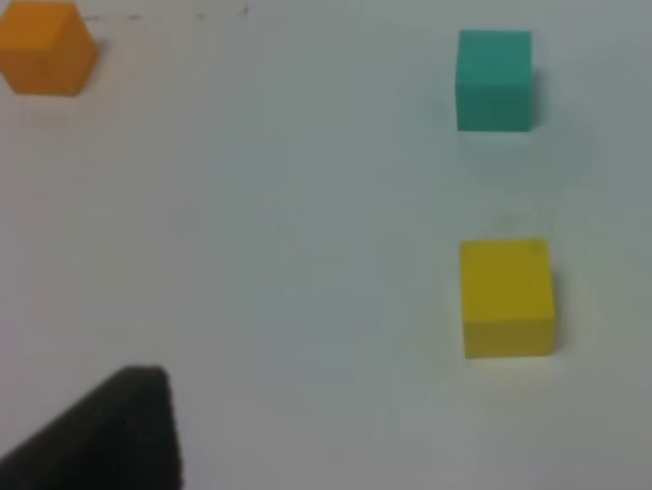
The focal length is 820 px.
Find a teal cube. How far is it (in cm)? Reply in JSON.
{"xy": [495, 79], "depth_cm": 43.1}
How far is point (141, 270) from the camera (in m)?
0.41
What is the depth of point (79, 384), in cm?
37.5
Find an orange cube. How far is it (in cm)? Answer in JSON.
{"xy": [45, 47], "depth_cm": 45.6}
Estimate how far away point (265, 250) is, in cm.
41.5
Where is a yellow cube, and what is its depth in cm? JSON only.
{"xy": [506, 295], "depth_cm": 35.5}
